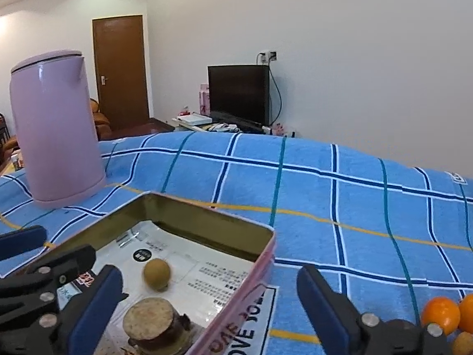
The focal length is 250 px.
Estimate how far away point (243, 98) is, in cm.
183.9
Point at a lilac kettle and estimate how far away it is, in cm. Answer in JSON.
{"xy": [53, 118], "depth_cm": 29.0}
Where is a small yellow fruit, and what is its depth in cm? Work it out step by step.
Position in the image: (156, 272)
Edges: (143, 267), (169, 280)
Size in pixels = √((169 - 143)² + (280 - 267)²) = 29 px
Real size ≈ 2.4 cm
Distance = focal length · real size / size in pixels = 250 · 2.4 / 29 = 20.7 cm
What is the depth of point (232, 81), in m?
1.886
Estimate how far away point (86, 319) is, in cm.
7.4
